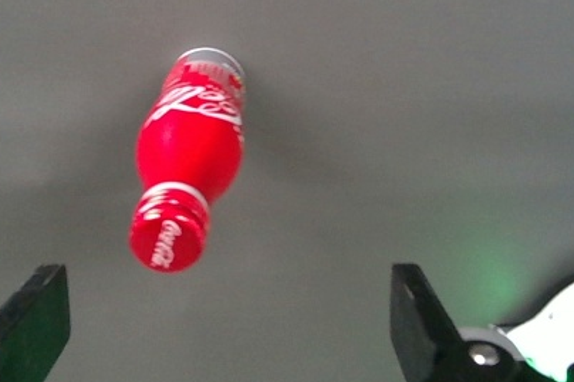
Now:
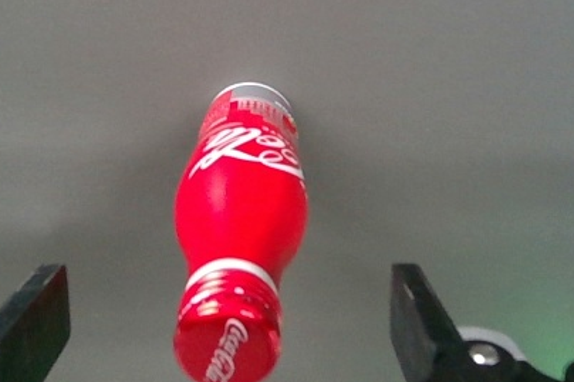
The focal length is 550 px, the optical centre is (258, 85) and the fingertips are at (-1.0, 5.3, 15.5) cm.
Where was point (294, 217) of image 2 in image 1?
[229, 155]
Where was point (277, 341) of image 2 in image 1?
[203, 237]
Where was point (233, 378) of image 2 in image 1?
[173, 262]
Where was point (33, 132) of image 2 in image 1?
[21, 100]
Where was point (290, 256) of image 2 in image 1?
[225, 182]
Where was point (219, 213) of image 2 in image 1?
[167, 151]
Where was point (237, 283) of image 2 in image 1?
[174, 197]
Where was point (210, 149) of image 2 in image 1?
[163, 104]
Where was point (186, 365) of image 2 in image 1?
[139, 255]
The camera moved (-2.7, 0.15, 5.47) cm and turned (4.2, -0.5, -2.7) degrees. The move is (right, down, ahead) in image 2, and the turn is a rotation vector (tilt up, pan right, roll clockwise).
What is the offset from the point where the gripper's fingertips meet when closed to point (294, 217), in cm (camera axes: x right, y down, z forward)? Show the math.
Same point in image 1: (229, 155)
Lens distortion: small
With the camera's turn undone = (229, 155) rotated by (-4.2, 0.5, 2.7) degrees = (229, 195)
Disparity in x = 229 - 294 = -65 px
Pixels from centre = 229 - 258 = -29 px
Depth = (focal length * move right - pixels from centre * move ahead) / disparity = (550 * (-2.7) - (-29) * 5.47) / (-65) = (-1485 - (-158.63)) / (-65) = -1326.37 / (-65) = 20.4 cm
Right of the camera = (x - centre x) * depth / focal length = (294 - 258) * 20.4 / 550 = 1.3 cm
Down from the camera = (y - centre y) * depth / focal length = (217 - 85) * 20.4 / 550 = 4.9 cm
Offset = (right, down, depth) - fingertips = (1.3, 4.9, 20.4) - (-1.0, 5.3, 15.5) = (2.3, -0.4, 4.9) cm
Between the fingers? no
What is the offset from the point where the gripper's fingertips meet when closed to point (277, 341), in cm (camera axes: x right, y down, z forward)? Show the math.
Same point in image 1: (203, 237)
Lens distortion: small
With the camera's turn undone = (203, 237) rotated by (-4.2, 0.5, 2.7) degrees = (198, 278)
Disparity in x = 198 - 277 = -79 px
Pixels from centre = 198 - 258 = -60 px
Depth = (focal length * move right - pixels from centre * move ahead) / disparity = (550 * (-2.7) - (-60) * 5.47) / (-79) = (-1485 - (-328.2)) / (-79) = -1156.8 / (-79) = 14.6 cm
Right of the camera = (x - centre x) * depth / focal length = (277 - 258) * 14.6 / 550 = 0.5 cm
Down from the camera = (y - centre y) * depth / focal length = (341 - 85) * 14.6 / 550 = 6.8 cm
Offset = (right, down, depth) - fingertips = (0.5, 6.8, 14.6) - (-1.0, 5.3, 15.5) = (1.5, 1.5, -0.9) cm
Between the fingers? maybe
